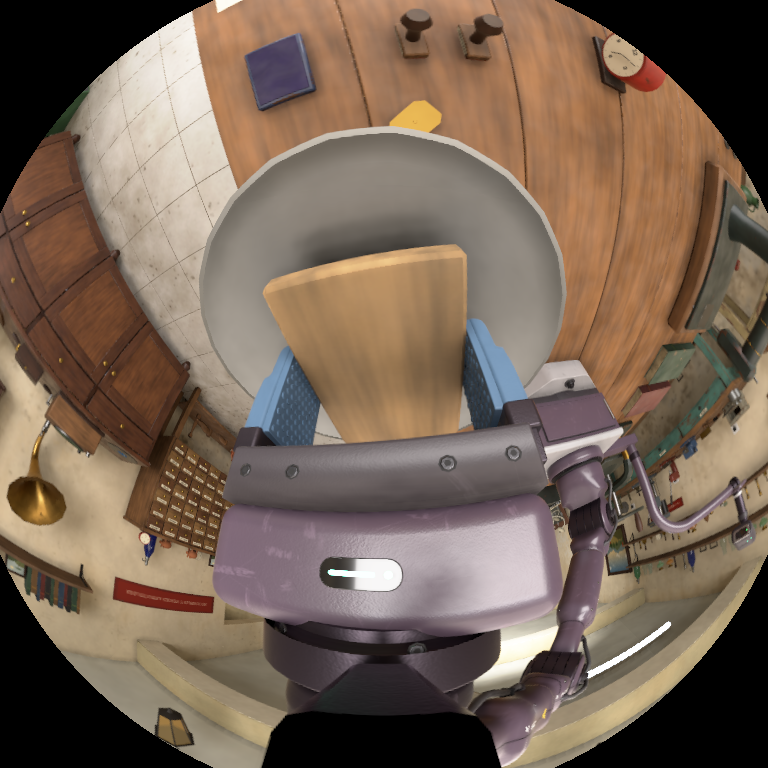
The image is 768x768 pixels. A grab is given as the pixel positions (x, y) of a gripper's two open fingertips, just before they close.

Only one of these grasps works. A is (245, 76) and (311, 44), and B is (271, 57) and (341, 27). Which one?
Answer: A

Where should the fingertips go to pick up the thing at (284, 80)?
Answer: [[246, 86], [318, 58]]

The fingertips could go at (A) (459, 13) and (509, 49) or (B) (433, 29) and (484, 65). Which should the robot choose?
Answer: A

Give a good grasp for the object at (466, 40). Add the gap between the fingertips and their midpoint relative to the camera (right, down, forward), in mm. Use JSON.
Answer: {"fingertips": [[455, 36], [508, 32]], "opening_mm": 65, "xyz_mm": [98, -346, 48]}

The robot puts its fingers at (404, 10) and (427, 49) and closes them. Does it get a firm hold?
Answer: Yes

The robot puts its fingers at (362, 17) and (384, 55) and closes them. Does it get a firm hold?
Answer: No

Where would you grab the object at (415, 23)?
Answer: [[388, 26], [440, 34]]

